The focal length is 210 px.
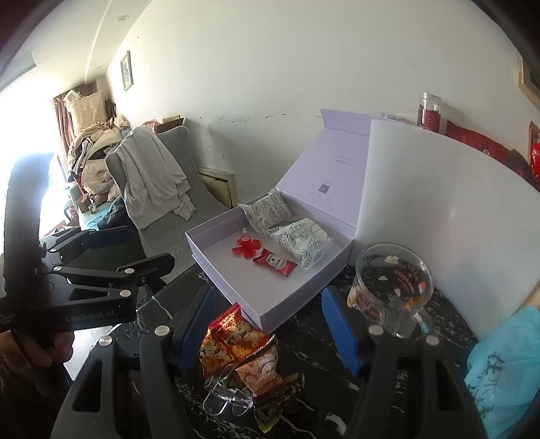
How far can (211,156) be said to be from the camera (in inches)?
39.55

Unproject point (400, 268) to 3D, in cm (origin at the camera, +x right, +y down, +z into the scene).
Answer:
(16.3, 4.3, 21.6)

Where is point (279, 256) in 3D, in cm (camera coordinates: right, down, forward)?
(2.1, 4.2, 37.6)

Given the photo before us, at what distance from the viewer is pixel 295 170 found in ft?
1.502

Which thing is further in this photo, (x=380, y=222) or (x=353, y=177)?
(x=353, y=177)

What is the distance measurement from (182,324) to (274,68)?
0.747 m

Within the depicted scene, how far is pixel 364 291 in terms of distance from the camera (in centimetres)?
18.0

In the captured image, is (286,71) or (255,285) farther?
(286,71)

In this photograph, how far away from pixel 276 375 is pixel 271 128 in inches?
28.90

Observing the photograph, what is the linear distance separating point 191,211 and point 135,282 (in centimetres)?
87.4

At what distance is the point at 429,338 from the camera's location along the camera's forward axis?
0.060m

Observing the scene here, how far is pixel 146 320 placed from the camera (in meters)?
0.280

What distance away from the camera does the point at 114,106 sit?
173.6 centimetres

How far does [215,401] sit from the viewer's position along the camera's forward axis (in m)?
0.185

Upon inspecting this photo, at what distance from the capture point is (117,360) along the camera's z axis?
52mm

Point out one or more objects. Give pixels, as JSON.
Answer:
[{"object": "teal bag", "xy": [500, 368]}]

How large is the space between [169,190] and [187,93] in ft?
1.792

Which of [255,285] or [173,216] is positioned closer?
[255,285]
